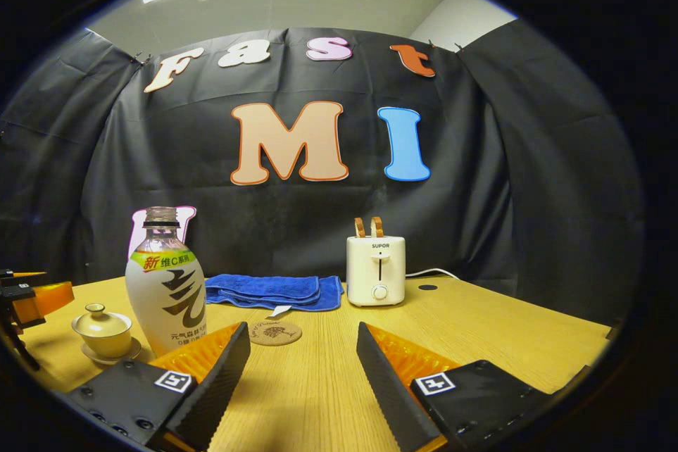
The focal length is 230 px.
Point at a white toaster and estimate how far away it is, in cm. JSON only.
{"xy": [376, 269], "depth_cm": 44.4}
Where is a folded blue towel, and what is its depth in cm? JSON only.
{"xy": [274, 290], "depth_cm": 56.7}
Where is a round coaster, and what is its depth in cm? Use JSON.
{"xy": [275, 333], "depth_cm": 35.8}
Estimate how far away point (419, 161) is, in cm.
67.7
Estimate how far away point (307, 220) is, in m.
0.74
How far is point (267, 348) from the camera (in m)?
0.31
